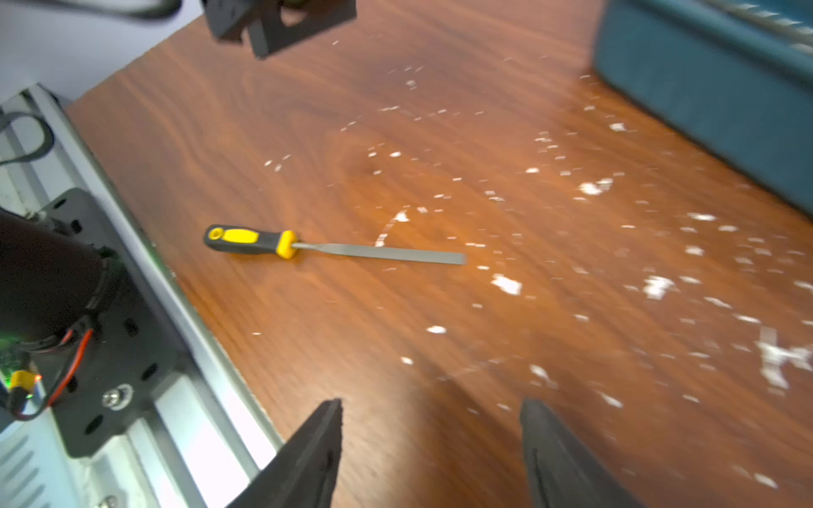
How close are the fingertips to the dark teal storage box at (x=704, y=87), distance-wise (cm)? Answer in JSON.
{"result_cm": 23.6}
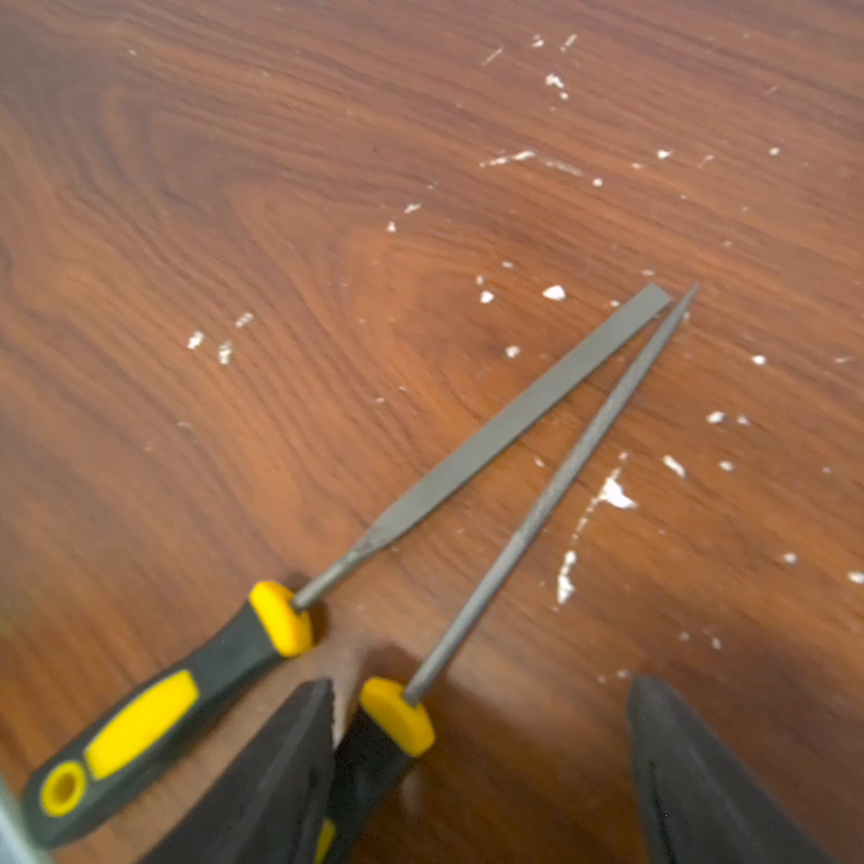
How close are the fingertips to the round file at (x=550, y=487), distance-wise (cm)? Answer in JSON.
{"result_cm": 5.0}
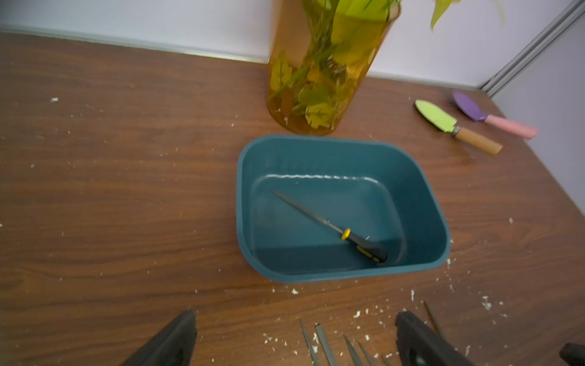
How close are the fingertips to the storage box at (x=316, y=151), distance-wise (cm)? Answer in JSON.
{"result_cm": 22.1}
